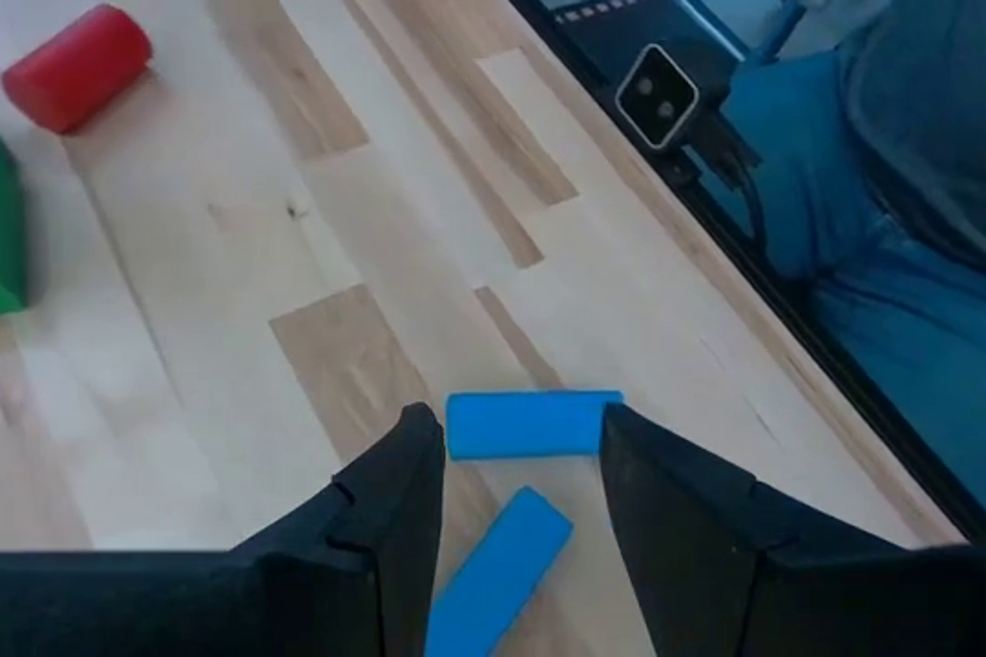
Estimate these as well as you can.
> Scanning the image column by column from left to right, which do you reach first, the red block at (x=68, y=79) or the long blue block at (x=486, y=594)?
the red block
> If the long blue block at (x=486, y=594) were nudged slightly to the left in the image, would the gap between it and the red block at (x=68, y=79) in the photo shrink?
yes
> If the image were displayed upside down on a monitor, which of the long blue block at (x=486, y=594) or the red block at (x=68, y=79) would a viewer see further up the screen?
the long blue block
